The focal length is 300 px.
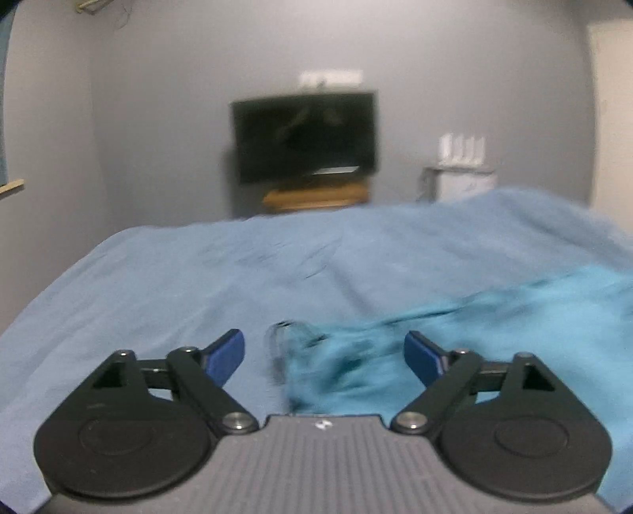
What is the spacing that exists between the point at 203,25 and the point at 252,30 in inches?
14.01

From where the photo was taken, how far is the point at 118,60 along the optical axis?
1.33m

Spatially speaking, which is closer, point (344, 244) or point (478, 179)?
point (344, 244)

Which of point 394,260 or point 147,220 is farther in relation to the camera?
point 147,220

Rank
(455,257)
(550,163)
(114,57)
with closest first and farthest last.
(455,257), (114,57), (550,163)

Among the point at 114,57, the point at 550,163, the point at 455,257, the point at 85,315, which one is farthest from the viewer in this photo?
the point at 550,163

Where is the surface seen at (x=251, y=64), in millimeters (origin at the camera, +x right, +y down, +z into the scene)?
(-458, -1265, 1500)

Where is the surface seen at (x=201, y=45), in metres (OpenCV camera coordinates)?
(-0.796, -1.440, 1.403)

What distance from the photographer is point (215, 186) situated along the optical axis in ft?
5.80

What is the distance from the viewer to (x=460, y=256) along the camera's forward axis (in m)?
0.52

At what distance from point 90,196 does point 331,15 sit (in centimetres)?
206.9

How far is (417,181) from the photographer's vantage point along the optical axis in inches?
72.95

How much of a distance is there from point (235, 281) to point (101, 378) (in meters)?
0.40

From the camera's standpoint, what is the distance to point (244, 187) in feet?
5.87

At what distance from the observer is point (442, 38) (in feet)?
4.81

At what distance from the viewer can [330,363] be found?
24.4cm

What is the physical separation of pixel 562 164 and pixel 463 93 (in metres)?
1.16

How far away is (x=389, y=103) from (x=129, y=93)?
5.873 feet

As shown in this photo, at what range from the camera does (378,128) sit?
171.3 cm

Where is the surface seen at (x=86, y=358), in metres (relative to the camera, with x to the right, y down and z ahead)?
(-0.300, 0.117, 0.269)

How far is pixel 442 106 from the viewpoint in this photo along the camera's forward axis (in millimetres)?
1665

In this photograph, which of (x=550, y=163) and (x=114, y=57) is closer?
(x=114, y=57)

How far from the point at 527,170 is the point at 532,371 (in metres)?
2.47
